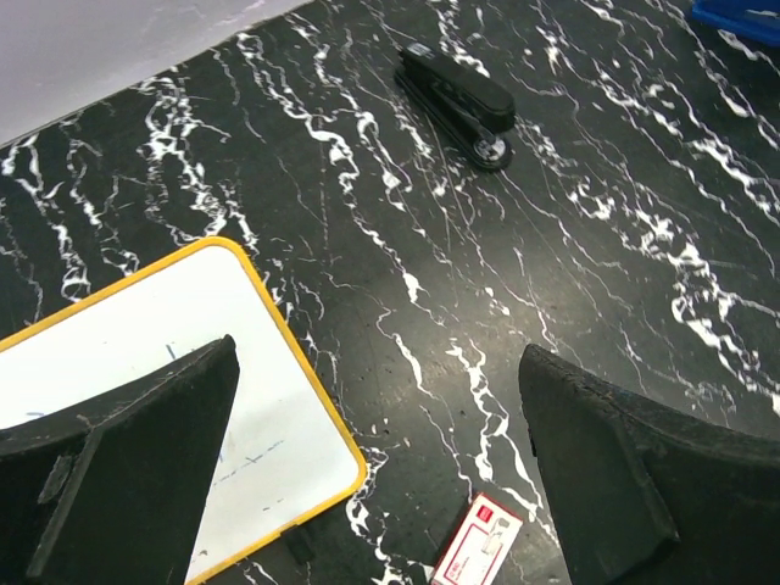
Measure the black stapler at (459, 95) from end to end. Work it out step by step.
True size ≈ 14.5 cm
Edge pixels: (412, 44), (512, 152)
Apparent size = √((512 - 412)² + (152 - 44)²) = 147 px
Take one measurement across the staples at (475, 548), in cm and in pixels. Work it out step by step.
True size ≈ 3.8 cm
Edge pixels: (453, 536), (501, 563)
Apparent size = √((501 - 453)² + (563 - 536)²) = 55 px
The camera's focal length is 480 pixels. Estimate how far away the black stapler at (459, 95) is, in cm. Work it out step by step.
Distance from the camera = focal length · true size / apparent size = 480 · 14.5 / 147 = 47.3 cm
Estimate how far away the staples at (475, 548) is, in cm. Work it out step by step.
Distance from the camera = focal length · true size / apparent size = 480 · 3.8 / 55 = 33.2 cm
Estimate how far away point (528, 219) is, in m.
0.441
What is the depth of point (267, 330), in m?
0.317
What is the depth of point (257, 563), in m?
0.365
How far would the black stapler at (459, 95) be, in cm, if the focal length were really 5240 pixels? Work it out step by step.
Distance from the camera = focal length · true size / apparent size = 5240 · 14.5 / 147 = 516.9 cm
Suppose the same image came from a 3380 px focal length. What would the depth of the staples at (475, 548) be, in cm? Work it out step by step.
Distance from the camera = focal length · true size / apparent size = 3380 · 3.8 / 55 = 233.5 cm
